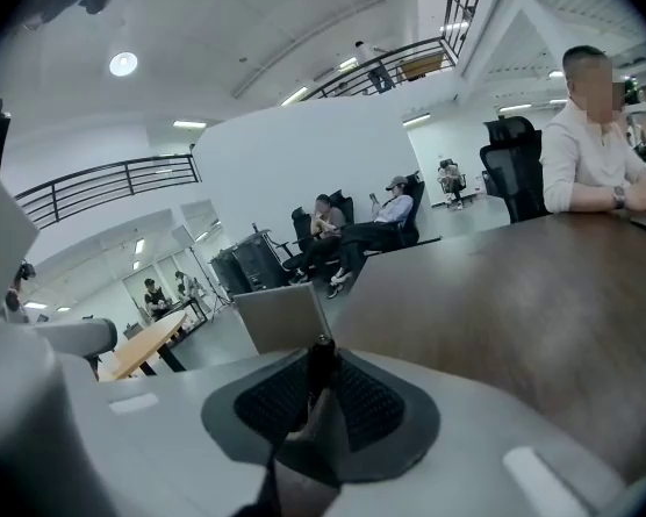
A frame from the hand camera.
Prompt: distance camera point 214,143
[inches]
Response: 119.8 in.

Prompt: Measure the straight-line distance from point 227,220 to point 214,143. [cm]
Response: approx 169.5 cm

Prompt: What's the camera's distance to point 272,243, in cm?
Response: Point 272,243 sits about 293.8 cm away.

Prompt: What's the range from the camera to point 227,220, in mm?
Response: It's about 3561 mm away.

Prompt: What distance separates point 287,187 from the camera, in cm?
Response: Around 271.2 cm.

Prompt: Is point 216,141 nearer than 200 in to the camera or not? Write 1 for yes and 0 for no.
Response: 1

